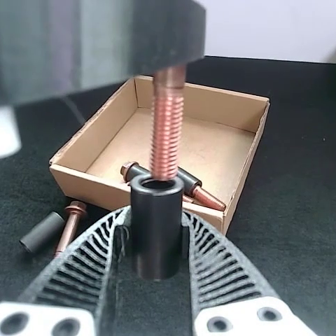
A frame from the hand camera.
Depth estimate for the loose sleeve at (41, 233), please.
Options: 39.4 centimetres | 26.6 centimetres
26.6 centimetres
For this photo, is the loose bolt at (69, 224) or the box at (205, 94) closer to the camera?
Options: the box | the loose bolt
the loose bolt
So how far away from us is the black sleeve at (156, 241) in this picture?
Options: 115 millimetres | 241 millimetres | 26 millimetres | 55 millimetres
115 millimetres
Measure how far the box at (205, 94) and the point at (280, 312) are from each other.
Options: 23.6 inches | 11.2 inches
11.2 inches
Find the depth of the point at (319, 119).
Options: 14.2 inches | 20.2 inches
14.2 inches
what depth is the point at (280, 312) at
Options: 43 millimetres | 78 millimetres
78 millimetres
